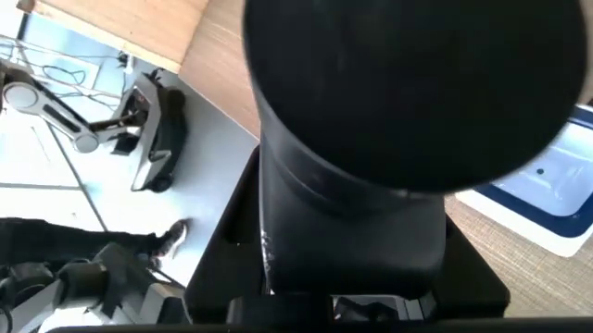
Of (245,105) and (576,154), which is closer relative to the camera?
(576,154)

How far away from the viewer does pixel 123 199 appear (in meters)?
1.948

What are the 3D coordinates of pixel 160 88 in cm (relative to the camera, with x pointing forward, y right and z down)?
(162.1, -73.1, -41.7)

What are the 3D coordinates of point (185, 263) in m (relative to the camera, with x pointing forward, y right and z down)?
(1.564, -0.575, 0.507)

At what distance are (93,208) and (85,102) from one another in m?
0.765

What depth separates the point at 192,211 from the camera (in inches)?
61.69

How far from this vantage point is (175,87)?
5.667 ft

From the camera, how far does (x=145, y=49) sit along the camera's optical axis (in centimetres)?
60.1

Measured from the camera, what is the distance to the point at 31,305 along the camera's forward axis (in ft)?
1.545

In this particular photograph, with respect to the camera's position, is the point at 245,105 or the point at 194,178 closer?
the point at 245,105

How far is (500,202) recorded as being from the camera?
10.10 inches

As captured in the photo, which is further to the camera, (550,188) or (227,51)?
(227,51)

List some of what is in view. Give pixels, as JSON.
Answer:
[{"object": "scanner", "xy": [357, 222]}, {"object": "bottle", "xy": [407, 92]}]

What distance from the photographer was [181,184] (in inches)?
64.64

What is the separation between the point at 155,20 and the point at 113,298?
1.722ft

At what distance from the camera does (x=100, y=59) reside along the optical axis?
2.263 metres

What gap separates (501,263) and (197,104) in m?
1.584

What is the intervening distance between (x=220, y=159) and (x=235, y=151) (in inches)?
4.49
